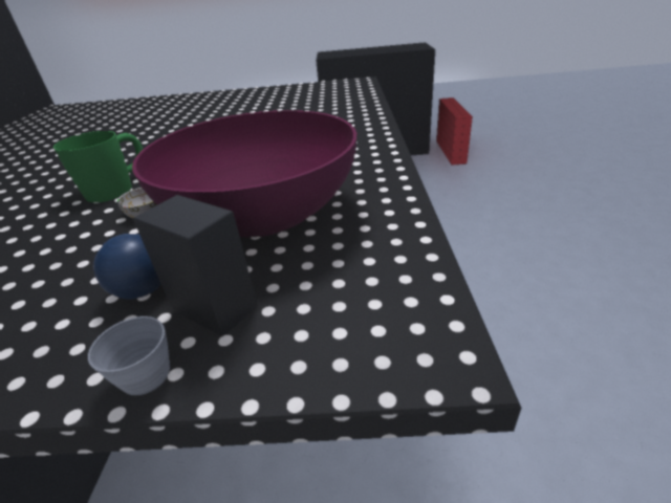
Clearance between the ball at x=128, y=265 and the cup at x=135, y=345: 2 inches
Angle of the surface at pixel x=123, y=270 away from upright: 27°
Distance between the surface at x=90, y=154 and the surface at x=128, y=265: 10 inches
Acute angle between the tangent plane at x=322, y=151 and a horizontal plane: 56°
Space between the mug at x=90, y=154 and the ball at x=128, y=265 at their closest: 8 inches
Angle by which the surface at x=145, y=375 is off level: 78°
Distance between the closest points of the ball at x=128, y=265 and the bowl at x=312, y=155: 1 inch
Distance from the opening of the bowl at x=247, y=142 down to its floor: 3 inches
